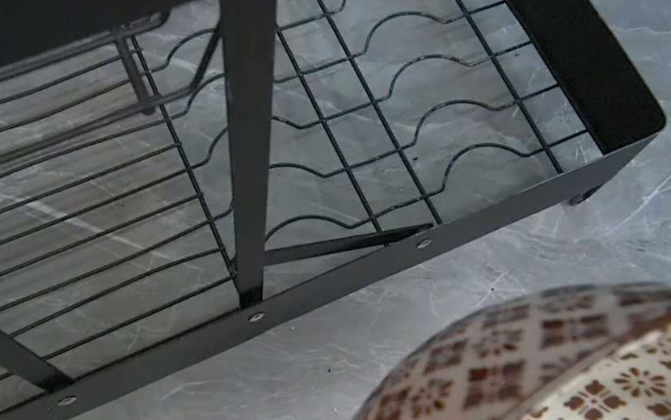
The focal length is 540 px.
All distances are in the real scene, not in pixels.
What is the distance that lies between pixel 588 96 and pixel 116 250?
31.5 cm

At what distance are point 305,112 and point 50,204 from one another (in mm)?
172

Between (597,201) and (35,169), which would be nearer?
(35,169)

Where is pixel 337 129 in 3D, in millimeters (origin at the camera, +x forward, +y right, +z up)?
(375, 0, 48)

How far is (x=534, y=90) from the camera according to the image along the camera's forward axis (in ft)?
1.331

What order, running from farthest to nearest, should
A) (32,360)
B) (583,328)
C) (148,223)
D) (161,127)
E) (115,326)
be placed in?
1. (161,127)
2. (148,223)
3. (115,326)
4. (32,360)
5. (583,328)

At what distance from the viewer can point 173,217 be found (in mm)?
341

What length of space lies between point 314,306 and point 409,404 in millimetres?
217

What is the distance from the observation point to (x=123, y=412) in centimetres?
28.9

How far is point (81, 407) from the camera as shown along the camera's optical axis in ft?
0.852

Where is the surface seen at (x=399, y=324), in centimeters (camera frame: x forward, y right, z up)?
(33.0, 3.9, -6.7)

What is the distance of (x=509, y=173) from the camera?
0.379 metres

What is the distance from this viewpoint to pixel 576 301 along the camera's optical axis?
0.086 meters

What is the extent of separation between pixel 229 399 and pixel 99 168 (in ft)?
0.532

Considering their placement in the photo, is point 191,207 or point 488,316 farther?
point 191,207

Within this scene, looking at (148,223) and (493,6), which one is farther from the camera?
(493,6)

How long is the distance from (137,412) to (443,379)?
0.258 m

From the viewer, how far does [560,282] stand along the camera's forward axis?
35.4 centimetres

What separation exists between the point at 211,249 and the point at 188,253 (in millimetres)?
14

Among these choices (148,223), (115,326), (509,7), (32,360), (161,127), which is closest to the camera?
(32,360)

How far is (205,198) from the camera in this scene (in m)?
0.347

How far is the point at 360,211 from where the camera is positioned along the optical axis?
1.160 ft

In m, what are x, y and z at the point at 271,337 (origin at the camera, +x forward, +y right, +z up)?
(0.319, -0.039, -0.073)
